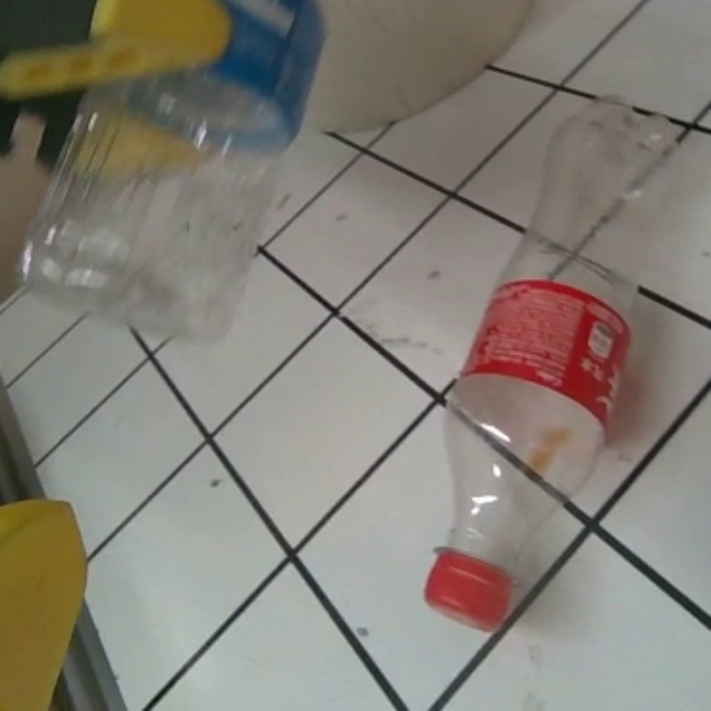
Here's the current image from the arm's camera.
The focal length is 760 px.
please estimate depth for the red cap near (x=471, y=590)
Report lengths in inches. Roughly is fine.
Roughly 10 in.
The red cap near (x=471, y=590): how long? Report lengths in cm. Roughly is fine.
Roughly 3 cm.
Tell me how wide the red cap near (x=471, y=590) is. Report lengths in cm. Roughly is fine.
Roughly 2 cm.
